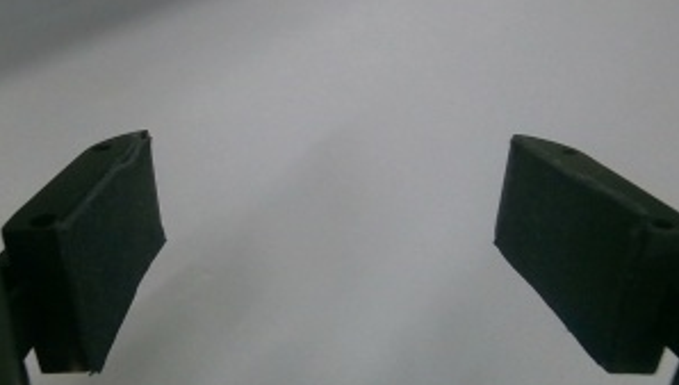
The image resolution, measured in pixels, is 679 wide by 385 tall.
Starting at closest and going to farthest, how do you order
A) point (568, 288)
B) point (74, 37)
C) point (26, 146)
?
point (568, 288) → point (26, 146) → point (74, 37)

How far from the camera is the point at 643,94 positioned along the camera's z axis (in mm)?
237

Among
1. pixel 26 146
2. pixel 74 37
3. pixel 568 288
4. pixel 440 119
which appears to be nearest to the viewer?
pixel 568 288

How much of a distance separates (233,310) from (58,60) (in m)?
0.100

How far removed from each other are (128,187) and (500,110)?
16.0 cm

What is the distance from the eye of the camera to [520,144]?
104mm

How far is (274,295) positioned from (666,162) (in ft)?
0.591

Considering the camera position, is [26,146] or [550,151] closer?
[550,151]

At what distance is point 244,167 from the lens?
0.516 ft

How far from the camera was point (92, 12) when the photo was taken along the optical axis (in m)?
0.165

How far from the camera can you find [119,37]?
16.4cm

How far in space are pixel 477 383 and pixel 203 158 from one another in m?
0.107

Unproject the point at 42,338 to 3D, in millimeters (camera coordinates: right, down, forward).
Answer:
(-43, 21, 69)

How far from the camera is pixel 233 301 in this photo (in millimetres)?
138

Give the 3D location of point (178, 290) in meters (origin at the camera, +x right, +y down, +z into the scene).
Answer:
(-0.045, 0.027, 0.134)

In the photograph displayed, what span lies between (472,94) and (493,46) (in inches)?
1.28

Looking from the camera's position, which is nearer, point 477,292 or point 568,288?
point 568,288

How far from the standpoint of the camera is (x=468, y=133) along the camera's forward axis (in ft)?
0.635

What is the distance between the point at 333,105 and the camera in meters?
0.179

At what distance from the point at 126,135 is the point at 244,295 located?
6.3 centimetres

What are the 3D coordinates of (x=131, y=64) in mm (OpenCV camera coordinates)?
(-71, -43, 160)

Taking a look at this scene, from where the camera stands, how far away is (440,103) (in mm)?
196
